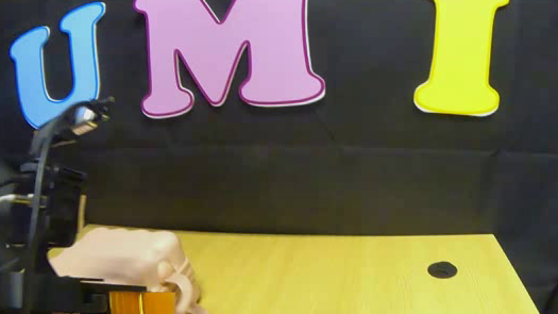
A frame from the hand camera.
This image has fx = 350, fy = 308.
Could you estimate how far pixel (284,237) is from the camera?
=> 739 mm
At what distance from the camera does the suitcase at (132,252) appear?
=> 450 mm
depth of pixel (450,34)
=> 506 mm
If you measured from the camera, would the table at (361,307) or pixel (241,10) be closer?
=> the table at (361,307)
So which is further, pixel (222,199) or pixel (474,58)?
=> pixel (222,199)
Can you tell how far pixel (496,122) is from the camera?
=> 542 mm
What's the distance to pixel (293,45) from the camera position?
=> 566 mm
